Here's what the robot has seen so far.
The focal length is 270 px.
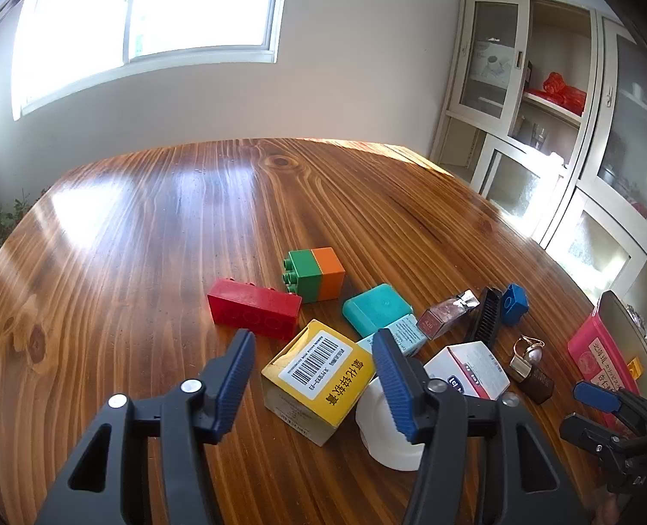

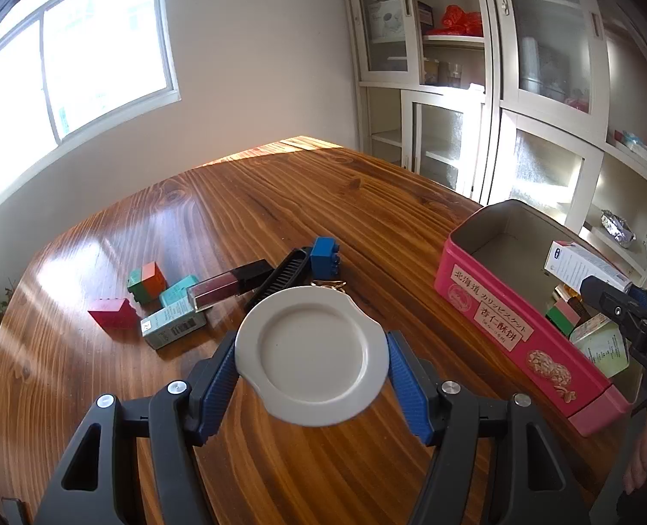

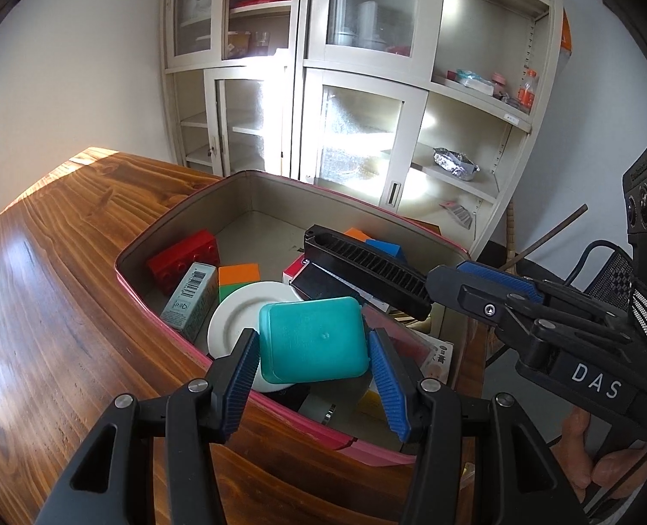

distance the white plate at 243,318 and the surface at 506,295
13.5 cm.

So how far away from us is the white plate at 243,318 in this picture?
14.3 cm.

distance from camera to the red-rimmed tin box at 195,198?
22.1 cm.

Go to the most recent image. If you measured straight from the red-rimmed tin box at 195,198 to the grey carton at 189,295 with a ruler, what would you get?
9.7 cm.

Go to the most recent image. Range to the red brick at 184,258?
19.7 cm.

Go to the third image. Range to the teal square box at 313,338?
11.6 cm.

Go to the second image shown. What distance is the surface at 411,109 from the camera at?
108.0 cm.

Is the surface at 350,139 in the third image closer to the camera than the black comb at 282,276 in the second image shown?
No.

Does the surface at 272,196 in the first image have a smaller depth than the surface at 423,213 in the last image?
Yes.

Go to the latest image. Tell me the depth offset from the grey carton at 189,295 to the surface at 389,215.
5.3 cm.

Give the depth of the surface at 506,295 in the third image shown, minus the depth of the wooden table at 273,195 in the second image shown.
-35.1 cm.

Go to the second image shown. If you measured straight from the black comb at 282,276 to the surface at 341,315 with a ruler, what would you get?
15.3 cm.

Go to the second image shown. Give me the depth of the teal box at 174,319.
21.0 cm.

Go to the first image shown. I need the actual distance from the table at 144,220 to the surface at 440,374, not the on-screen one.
34.3 cm.

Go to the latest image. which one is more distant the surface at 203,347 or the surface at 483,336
The surface at 483,336.

